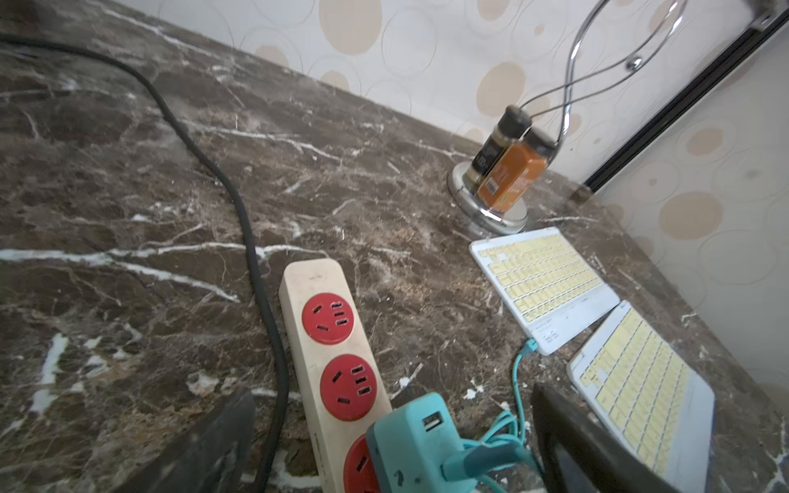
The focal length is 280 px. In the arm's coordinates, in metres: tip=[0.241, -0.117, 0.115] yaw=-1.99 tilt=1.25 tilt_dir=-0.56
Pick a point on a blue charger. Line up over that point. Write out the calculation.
Blue charger: pixel (415, 444)
Going straight down, the gripper lands at: (329, 446)
Offset right in the picture ≈ 0.026 m
Offset up in the picture ≈ -0.005 m
Picture right, in the arm's axes = (cos(yaw), sin(yaw)) = (cos(-1.99), sin(-1.99)) = (-0.407, -0.913)
Picture up, in the arm's axes = (-sin(yaw), cos(yaw)) = (0.913, -0.407)
Move = offset right * picture right + offset up * picture up = 0.026 * (-0.407, -0.913) + (-0.005) * (0.913, -0.407) = (-0.015, -0.022) m
Goal = tip + move = (0.241, -0.117) + (-0.015, -0.022) = (0.226, -0.139) m
Distance to move = sqrt((-0.015)^2 + (-0.022)^2) = 0.027 m
Lined up to begin with (within 0.02 m)? 0.027 >= 0.02, so no
